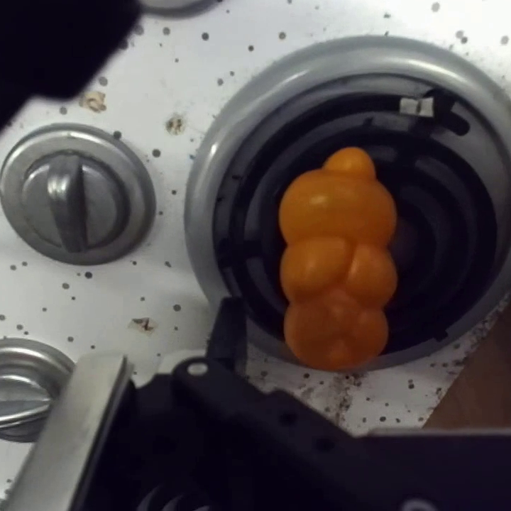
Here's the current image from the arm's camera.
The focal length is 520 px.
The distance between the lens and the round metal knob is 18.2 centimeters.
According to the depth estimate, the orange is 16.7 centimeters from the camera.
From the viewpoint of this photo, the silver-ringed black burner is 19.3 centimeters away.
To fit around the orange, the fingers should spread 3.7 centimeters.
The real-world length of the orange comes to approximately 7.5 centimeters.
